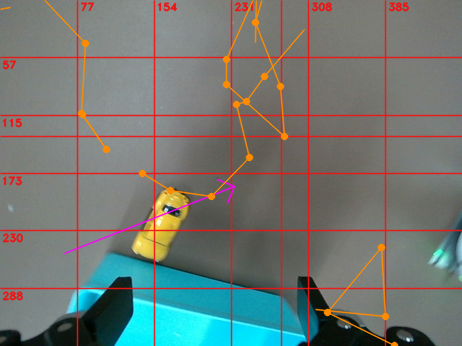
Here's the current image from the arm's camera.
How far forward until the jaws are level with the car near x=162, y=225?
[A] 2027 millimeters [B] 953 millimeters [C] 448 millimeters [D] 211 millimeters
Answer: D
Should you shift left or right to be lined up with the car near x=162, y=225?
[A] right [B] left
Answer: B
